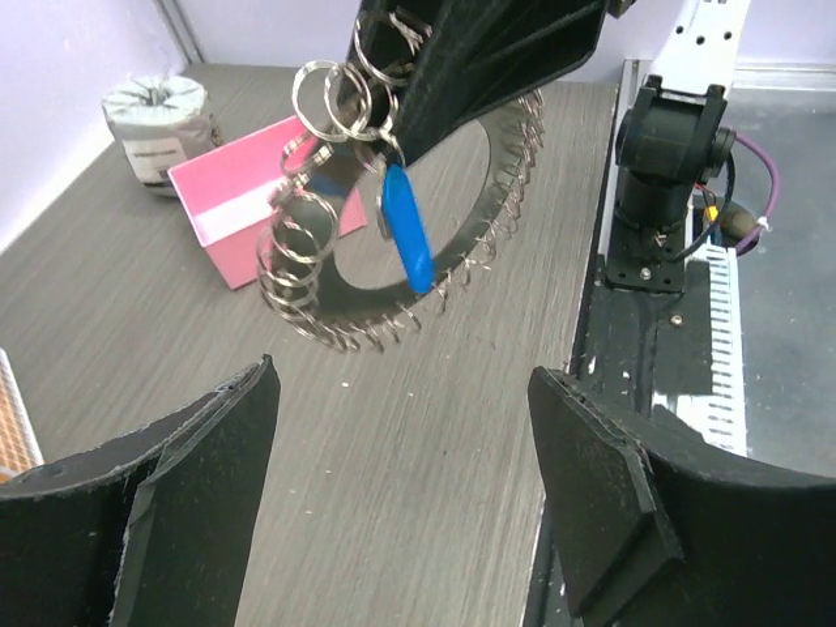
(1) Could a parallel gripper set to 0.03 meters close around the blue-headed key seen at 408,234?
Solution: yes
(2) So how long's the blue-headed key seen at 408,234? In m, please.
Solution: 0.047
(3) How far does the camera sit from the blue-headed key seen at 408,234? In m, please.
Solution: 0.174
